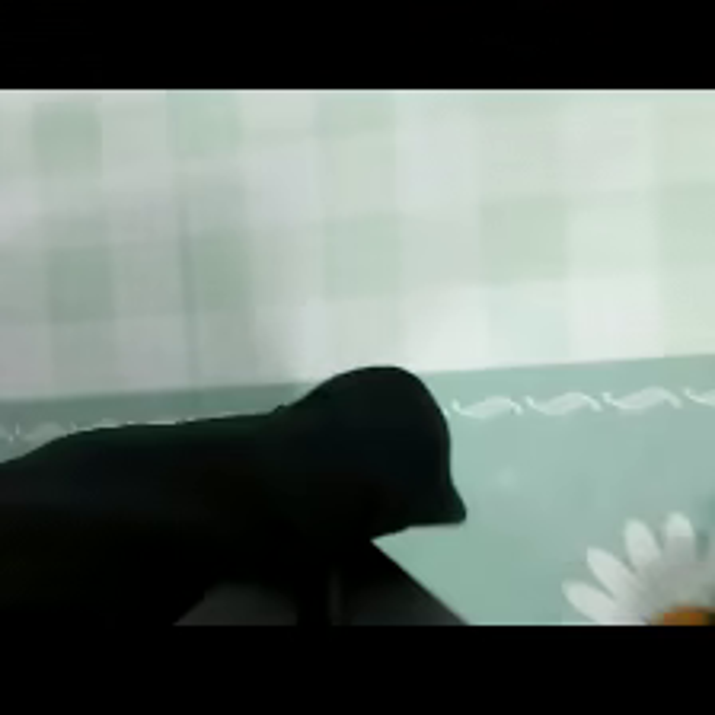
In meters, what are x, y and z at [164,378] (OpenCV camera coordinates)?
(-0.084, -0.011, 0.419)

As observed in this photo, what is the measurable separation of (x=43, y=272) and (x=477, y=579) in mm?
301

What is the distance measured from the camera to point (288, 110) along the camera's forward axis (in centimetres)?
40.0

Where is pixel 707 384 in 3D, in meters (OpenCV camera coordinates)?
(0.193, -0.006, 0.358)

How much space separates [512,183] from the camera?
0.377 metres

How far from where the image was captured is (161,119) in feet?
1.358

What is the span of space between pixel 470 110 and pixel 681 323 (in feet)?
0.498

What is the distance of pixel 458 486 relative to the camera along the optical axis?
0.382 meters

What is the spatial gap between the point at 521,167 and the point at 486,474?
15.9cm

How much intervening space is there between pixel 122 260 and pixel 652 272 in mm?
284

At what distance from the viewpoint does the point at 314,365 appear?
40.0cm

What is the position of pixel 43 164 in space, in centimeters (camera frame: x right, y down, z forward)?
(-15.7, -13.7, 42.9)

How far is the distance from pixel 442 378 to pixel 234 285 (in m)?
0.126

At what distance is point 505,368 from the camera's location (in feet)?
1.241

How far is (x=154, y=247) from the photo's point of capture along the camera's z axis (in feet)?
1.371

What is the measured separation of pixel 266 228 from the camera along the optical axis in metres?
0.404

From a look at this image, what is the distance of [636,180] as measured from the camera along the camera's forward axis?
0.365 m

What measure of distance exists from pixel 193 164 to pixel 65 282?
102 mm
